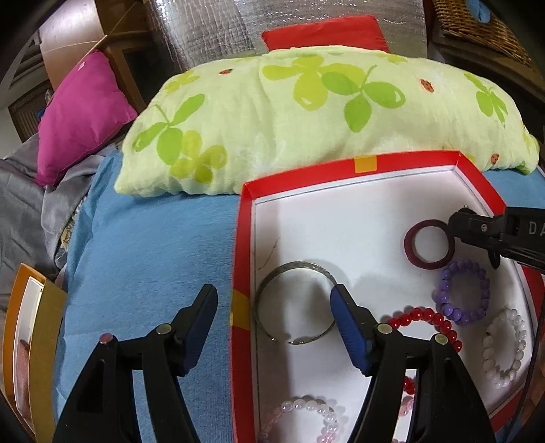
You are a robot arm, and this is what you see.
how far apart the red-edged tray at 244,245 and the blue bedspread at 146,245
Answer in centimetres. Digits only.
15.1
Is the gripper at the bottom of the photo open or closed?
The gripper is open.
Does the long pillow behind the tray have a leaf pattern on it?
Yes, it does.
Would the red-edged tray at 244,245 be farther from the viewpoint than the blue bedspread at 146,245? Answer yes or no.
No.
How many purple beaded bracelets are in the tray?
There is one purple beaded bracelet.
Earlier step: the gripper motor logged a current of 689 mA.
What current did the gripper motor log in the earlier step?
The gripper motor logged a current of 689 mA.
